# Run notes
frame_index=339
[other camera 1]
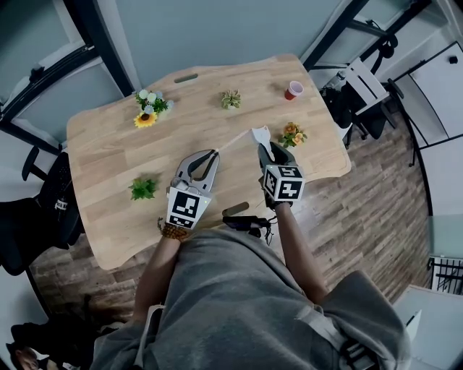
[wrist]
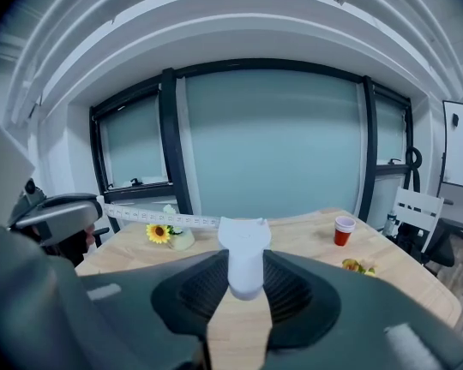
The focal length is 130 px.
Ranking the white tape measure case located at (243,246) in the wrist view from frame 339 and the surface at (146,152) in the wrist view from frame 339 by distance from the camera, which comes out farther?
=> The surface at (146,152) in the wrist view from frame 339
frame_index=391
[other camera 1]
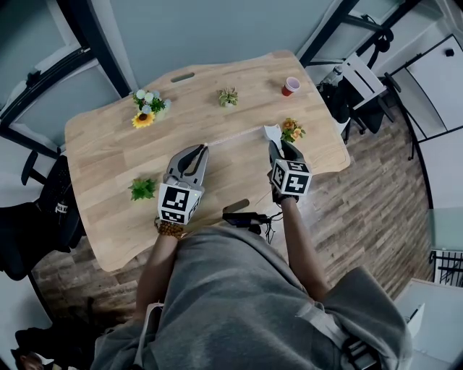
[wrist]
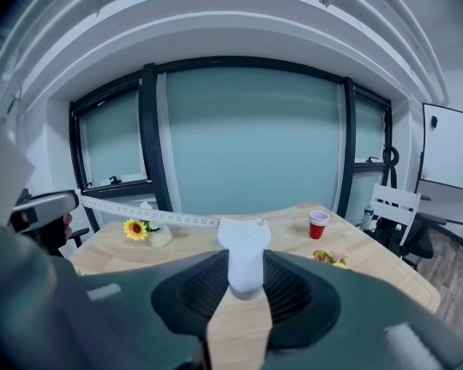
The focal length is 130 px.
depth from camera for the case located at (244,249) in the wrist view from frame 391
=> 10.9cm
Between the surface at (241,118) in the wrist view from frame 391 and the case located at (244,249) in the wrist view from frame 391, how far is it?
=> 94.3cm
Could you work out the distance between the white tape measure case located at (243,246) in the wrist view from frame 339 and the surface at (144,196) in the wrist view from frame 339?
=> 115.7cm
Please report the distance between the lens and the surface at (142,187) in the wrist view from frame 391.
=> 89.8cm
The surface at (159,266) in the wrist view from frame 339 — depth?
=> 6.6cm
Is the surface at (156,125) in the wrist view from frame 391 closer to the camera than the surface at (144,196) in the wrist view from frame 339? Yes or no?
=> Yes
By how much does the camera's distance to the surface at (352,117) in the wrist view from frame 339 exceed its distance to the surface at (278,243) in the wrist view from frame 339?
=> 29.5cm
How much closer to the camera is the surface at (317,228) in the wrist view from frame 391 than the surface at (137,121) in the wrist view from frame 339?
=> 50.4cm
